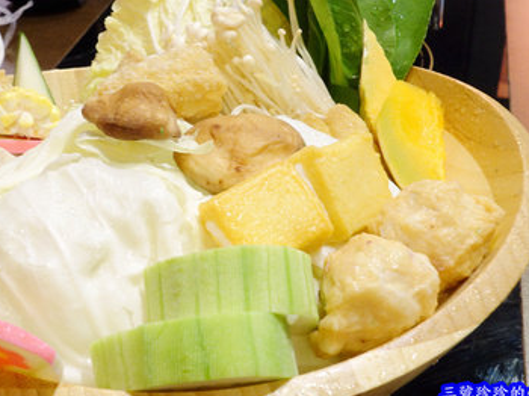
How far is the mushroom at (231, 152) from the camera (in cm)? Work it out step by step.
Opposite edges: (185, 177), (287, 123)
Actual size ≈ 4.5 cm
Apparent size = sqrt((287 - 185)^2 + (177 - 123)^2) = 115 px
Focal length ≈ 1110 px
Distance = focal length * actual size / apparent size = 1110 * 4.5 / 115 = 43.4 cm
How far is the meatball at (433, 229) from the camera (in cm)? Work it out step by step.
Opposite edges: (402, 188), (483, 259)
Actual size ≈ 4.0 cm
Apparent size = sqrt((483 - 402)^2 + (259 - 188)^2) = 108 px
Distance = focal length * actual size / apparent size = 1110 * 4.0 / 108 = 41.1 cm
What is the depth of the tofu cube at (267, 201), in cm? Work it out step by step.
Opposite edges: (214, 242), (315, 191)
Actual size ≈ 4.1 cm
Apparent size = sqrt((315 - 214)^2 + (242 - 191)^2) = 113 px
Distance = focal length * actual size / apparent size = 1110 * 4.1 / 113 = 40.3 cm
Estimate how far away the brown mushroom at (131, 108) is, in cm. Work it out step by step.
Opposite edges: (82, 113), (176, 114)
Actual size ≈ 3.8 cm
Apparent size = sqrt((176 - 82)^2 + (114 - 113)^2) = 94 px
Distance = focal length * actual size / apparent size = 1110 * 3.8 / 94 = 44.9 cm
